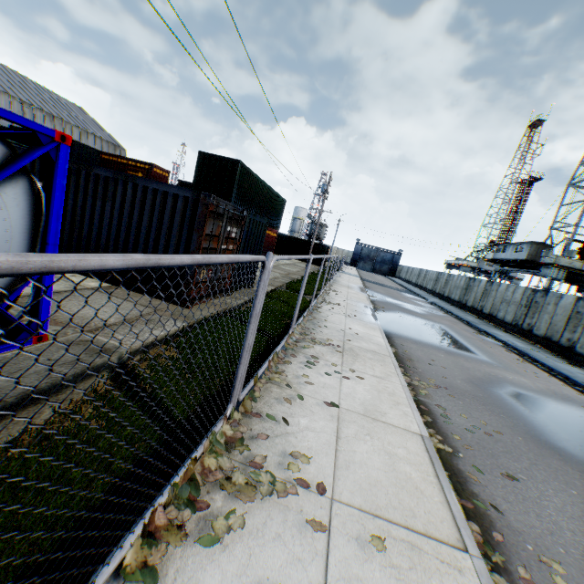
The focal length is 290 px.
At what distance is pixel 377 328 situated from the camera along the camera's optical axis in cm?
1137

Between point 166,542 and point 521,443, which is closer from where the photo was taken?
point 166,542

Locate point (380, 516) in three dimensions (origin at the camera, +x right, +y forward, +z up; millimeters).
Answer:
(894, 2934, -2251)

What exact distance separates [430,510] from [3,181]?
6209 mm

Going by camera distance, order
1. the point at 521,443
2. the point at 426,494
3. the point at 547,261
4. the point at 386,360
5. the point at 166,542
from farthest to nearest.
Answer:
the point at 547,261 > the point at 386,360 > the point at 521,443 > the point at 426,494 > the point at 166,542

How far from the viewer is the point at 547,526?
3.65 metres

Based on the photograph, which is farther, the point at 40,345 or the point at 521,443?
the point at 521,443

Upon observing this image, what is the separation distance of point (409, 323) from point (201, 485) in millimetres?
14503

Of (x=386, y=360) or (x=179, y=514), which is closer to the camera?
(x=179, y=514)

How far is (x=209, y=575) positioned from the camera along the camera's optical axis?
2.08 meters

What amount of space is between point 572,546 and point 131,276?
959cm

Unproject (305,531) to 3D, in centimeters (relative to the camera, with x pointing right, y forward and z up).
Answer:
(12, 257, -211)

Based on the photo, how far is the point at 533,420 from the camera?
22.6ft

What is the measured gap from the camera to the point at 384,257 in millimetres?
70375

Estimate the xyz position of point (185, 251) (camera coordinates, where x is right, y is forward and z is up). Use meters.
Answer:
(-2.77, 7.61, 1.06)

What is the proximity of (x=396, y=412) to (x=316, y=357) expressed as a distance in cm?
201

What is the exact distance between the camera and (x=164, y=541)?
214 centimetres

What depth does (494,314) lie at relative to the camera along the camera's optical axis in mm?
24016

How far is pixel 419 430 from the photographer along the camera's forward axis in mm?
4734

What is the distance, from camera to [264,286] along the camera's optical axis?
3475 mm

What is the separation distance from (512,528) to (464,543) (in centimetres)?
116

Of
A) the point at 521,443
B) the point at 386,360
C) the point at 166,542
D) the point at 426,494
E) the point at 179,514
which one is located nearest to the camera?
the point at 166,542

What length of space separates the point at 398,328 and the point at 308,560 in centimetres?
1209
